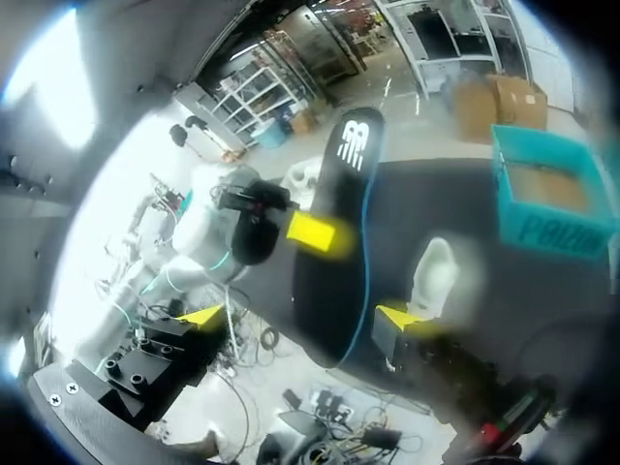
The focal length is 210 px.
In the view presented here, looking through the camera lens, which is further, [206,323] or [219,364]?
[219,364]

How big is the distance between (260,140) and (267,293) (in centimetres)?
370.5

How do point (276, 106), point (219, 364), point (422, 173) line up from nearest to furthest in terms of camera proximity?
1. point (422, 173)
2. point (219, 364)
3. point (276, 106)

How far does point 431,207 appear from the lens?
0.503m

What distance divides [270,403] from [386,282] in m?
1.402

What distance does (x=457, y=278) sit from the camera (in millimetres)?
369

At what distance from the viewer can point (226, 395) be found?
1382mm

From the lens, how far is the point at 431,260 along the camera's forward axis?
37.1 centimetres

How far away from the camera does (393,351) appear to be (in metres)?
0.073

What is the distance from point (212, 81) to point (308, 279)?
222.17 inches

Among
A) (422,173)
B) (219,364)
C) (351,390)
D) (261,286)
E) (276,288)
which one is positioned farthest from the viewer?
(219,364)

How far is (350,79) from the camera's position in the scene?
3930 mm

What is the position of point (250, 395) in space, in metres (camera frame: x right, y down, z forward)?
(-0.440, 1.346, 1.265)

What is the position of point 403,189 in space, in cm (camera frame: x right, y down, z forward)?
(32.5, -14.4, 59.9)

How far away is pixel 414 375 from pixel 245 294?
0.802 meters

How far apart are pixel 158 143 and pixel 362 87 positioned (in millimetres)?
4482

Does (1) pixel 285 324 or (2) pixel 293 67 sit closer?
(1) pixel 285 324

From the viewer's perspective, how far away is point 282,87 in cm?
303.2

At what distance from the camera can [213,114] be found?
162.29 inches

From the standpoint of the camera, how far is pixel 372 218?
61.8cm

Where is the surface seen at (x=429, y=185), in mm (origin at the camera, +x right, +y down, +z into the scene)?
(397, -151, 542)

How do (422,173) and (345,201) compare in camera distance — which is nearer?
(345,201)

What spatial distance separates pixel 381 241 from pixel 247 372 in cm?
161.8
